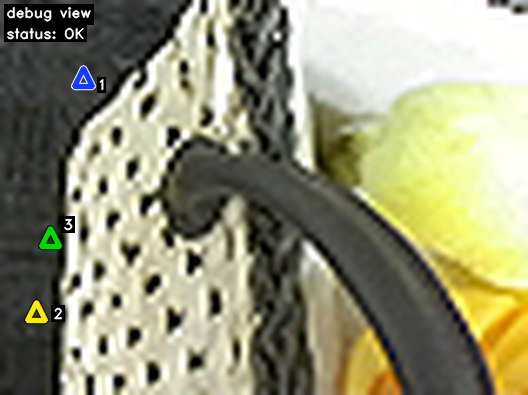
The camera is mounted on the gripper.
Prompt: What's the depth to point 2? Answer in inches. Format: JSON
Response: {"answer_in": 23.5}

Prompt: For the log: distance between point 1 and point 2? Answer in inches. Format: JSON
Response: {"answer_in": 9.5}

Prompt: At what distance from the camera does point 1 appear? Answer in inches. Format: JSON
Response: {"answer_in": 25.1}

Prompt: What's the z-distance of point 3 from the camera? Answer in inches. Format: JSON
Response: {"answer_in": 24.0}

